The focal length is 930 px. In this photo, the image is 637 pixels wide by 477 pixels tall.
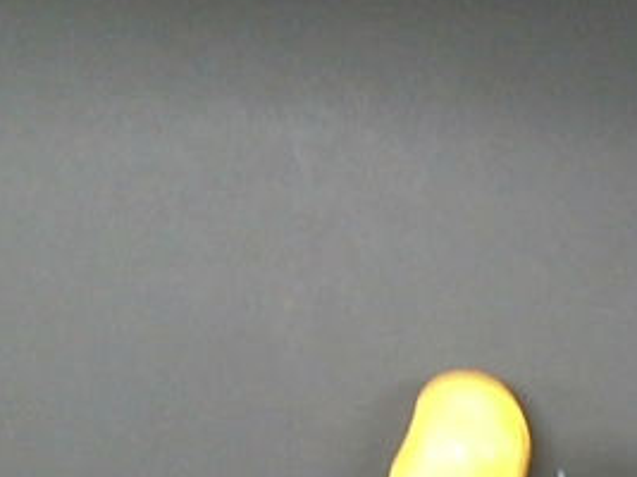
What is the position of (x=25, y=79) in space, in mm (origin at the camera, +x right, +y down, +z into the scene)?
(-149, -80, 524)

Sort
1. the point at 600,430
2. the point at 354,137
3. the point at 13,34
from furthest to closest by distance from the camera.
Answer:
the point at 13,34, the point at 354,137, the point at 600,430

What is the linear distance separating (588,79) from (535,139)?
4.0 centimetres

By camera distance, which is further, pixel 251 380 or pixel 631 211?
pixel 251 380

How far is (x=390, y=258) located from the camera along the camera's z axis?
48.3cm

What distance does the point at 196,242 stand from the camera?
50.2 cm

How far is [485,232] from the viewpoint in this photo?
0.475 meters

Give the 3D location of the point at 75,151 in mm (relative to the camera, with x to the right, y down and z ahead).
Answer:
(-124, -43, 517)

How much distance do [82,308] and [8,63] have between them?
0.435 feet

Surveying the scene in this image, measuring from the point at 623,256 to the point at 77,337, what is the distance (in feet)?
0.951

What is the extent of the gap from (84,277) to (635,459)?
0.305 meters

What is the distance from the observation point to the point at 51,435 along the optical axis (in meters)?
0.511

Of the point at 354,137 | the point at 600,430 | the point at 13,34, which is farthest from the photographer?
the point at 13,34

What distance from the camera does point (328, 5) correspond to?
1.630 ft

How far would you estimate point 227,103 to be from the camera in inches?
19.82

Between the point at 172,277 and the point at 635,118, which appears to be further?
the point at 172,277

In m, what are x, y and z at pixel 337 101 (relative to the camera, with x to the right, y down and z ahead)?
(0.011, -0.069, 0.493)

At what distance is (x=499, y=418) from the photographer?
43.1cm

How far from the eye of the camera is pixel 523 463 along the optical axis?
429 millimetres

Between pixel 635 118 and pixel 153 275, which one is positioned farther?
pixel 153 275

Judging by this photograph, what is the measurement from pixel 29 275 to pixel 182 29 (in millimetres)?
151

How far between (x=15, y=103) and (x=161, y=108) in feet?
0.253

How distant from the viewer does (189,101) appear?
507 millimetres
